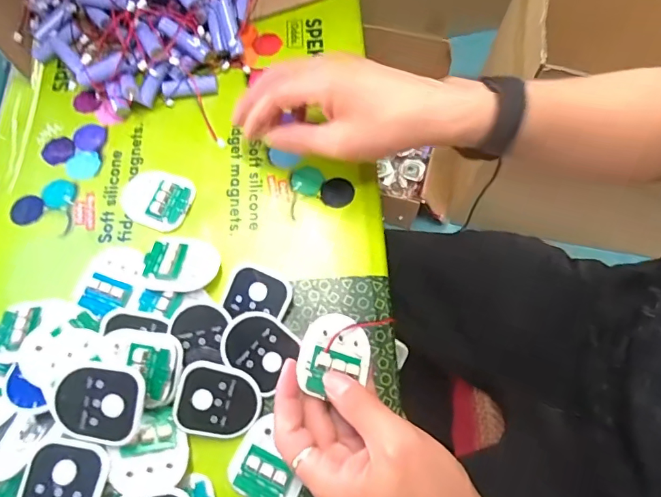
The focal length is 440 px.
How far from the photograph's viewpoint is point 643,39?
3.079 ft

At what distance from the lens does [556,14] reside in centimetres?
91.0

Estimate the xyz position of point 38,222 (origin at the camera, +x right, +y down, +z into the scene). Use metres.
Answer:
(-0.246, -0.022, 0.364)

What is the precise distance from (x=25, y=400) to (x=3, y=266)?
0.120 meters

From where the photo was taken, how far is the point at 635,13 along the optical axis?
900mm

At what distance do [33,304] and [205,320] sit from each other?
0.140 meters

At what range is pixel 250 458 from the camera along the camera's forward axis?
0.960 feet

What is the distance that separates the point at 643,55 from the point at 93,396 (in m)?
1.181

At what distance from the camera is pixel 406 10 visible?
1.402 metres

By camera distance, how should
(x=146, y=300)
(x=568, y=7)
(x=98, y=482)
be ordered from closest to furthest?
1. (x=98, y=482)
2. (x=146, y=300)
3. (x=568, y=7)

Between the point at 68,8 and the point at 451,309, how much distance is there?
19.97 inches

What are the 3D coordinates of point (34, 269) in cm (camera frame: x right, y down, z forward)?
(-23.8, 1.7, 34.7)

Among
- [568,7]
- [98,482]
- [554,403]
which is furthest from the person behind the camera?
[568,7]

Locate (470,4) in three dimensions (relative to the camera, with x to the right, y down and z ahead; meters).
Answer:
(0.449, -0.786, 1.444)

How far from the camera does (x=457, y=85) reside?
32.3 centimetres

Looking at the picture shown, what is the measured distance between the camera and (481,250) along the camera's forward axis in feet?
1.756

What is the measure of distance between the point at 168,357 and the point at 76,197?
178mm

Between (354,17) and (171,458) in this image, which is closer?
(171,458)

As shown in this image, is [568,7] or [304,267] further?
[568,7]

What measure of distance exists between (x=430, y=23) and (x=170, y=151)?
1.371 metres

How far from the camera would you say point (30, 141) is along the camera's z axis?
0.394 m

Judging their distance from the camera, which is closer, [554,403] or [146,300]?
[146,300]

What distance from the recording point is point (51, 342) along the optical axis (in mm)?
299
